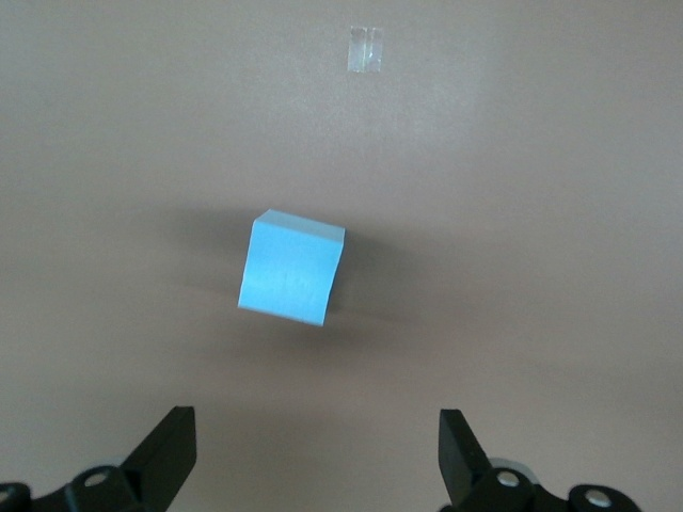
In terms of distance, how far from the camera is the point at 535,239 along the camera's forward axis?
0.33 m

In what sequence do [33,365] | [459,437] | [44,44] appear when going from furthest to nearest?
[33,365] > [44,44] > [459,437]

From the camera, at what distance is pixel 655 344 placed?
355mm

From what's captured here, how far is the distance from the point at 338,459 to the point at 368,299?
6.23 inches

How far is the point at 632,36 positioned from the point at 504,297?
0.689ft

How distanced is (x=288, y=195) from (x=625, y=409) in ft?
1.16

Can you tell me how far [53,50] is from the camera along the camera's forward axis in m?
0.29

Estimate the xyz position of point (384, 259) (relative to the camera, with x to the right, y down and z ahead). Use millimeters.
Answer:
(32, -1, 334)

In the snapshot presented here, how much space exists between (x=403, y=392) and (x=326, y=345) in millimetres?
82

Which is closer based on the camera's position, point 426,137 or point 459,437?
point 459,437

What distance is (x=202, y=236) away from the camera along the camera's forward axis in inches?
12.90

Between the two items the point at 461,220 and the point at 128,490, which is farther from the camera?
the point at 461,220

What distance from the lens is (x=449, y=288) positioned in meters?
0.34

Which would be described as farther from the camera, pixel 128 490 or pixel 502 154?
pixel 502 154

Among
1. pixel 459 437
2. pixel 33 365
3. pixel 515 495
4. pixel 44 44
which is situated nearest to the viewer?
pixel 515 495

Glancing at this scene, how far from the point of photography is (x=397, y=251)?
33.2 cm

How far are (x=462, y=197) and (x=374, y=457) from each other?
9.70 inches

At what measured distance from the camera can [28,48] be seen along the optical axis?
0.29m

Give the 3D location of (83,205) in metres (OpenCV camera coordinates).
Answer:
(-0.204, -0.043, 0.320)

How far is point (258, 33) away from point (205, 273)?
185mm

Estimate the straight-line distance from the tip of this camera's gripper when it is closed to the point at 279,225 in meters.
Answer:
0.14

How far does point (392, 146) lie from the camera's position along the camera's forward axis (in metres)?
0.31

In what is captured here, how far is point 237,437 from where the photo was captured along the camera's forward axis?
373mm

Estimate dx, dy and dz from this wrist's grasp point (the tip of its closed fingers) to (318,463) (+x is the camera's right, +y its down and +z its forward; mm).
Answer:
(-14, 126, 217)

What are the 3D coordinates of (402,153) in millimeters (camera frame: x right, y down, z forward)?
(44, -81, 313)

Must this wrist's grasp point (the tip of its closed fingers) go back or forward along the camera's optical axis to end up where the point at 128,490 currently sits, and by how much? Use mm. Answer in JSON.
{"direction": "back", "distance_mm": 63}

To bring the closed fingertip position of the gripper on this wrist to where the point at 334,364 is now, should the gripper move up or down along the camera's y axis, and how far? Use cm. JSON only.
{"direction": "down", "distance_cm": 2.7}
